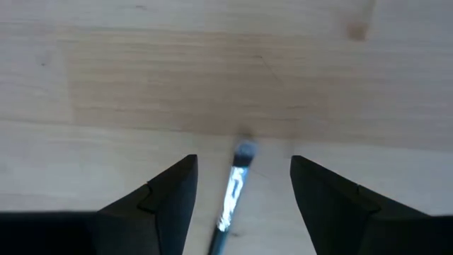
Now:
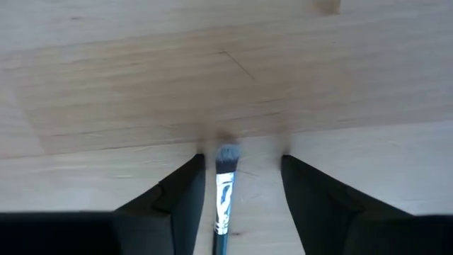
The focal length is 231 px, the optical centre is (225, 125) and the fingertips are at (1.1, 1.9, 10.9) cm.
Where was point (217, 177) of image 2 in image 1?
[232, 170]
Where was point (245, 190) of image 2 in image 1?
[253, 189]
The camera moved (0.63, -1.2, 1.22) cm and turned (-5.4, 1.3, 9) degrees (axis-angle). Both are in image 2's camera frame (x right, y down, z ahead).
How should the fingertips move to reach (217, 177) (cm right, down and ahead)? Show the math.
Same point in image 1: (232, 170)
Lens distortion: small
With the camera's turn undone = (232, 170) rotated by (5.4, -1.3, -9) degrees = (232, 147)
Shift in y = 147 - 177 = -30 px
Pixels from centre = 147 - 125 = 22 px
Depth = (focal length · move down - pixels from centre · move ahead) / shift = (231 · (-1.2) - 22 · 1.22) / (-30) = (-277.2 - 26.84) / (-30) = -304.04 / (-30) = 10.1 cm
Right of the camera = (x - centre x) · depth / focal length = (217 - 225) · 10.1 / 231 = -0.3 cm
Down from the camera = (y - centre y) · depth / focal length = (177 - 125) · 10.1 / 231 = 2.3 cm
From the fingertips = (right, down, depth) - fingertips = (-0.3, 2.3, 10.1) - (1.1, 1.9, 10.9) = (-1.4, 0.4, -0.8) cm
Between the fingers? yes
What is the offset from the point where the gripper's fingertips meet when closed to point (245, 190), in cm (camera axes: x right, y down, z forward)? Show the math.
Same point in image 1: (253, 189)
Lens distortion: small
With the camera's turn undone = (253, 189) rotated by (5.4, -1.3, -9) degrees = (255, 161)
Shift in y = 161 - 190 = -29 px
Pixels from centre = 161 - 125 = 36 px
Depth = (focal length · move down - pixels from centre · move ahead) / shift = (231 · (-1.2) - 36 · 1.22) / (-29) = (-277.2 - 43.92) / (-29) = -321.12 / (-29) = 11.1 cm
Right of the camera = (x - centre x) · depth / focal length = (245 - 225) · 11.1 / 231 = 1.0 cm
Down from the camera = (y - centre y) · depth / focal length = (190 - 125) · 11.1 / 231 = 3.1 cm
From the fingertips = (right, down, depth) - fingertips = (1.0, 3.1, 11.1) - (1.1, 1.9, 10.9) = (-0.1, 1.2, 0.2) cm
Between the fingers? maybe
